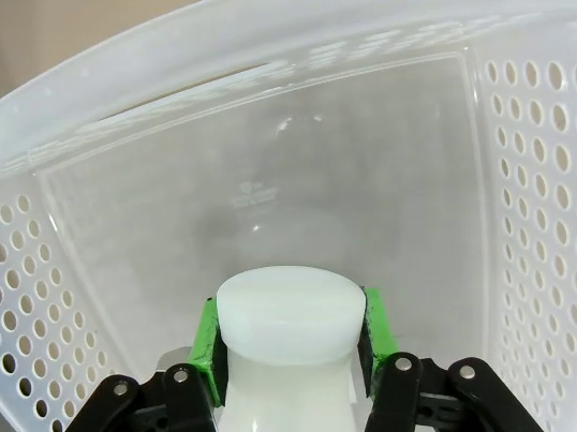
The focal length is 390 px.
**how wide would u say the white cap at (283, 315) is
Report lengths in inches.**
2.0 inches

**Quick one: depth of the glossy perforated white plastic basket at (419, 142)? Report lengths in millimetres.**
I'd estimate 142 millimetres.

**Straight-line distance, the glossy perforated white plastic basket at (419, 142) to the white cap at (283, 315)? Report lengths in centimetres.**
Estimated: 8.3 centimetres.

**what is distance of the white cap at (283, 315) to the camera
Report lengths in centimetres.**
13.3 centimetres from the camera.

